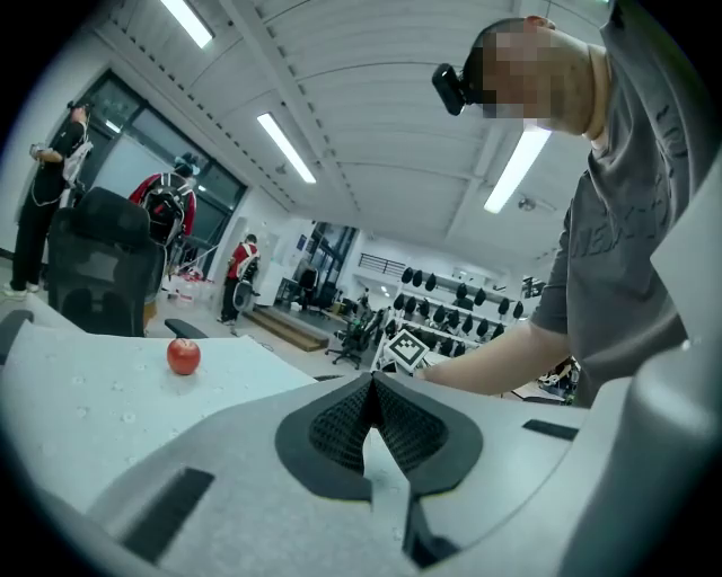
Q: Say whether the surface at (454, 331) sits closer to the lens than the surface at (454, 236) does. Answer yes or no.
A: Yes
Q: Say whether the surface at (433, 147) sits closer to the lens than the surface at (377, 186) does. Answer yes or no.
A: Yes
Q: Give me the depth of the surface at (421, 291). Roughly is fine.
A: 9 feet
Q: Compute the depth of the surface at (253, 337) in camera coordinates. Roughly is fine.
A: 8 feet
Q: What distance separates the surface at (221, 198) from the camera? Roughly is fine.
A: 9 feet
